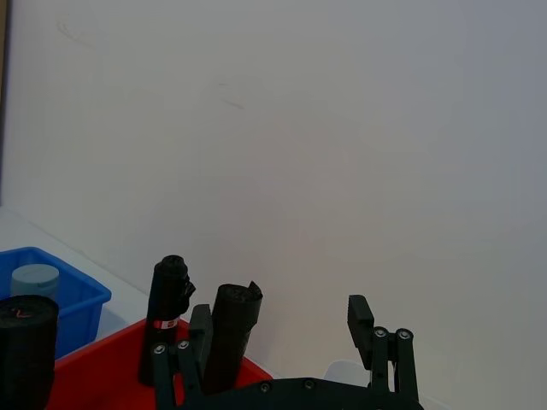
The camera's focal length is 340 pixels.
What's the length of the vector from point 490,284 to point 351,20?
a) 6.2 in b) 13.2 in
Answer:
b)
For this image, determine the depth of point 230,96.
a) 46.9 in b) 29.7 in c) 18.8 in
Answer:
c)
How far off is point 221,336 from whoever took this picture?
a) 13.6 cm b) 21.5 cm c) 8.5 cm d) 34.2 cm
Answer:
d)
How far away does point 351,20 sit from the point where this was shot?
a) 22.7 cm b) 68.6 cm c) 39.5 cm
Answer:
c)
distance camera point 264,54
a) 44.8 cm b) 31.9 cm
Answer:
a)
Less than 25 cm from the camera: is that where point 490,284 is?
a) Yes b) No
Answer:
b)
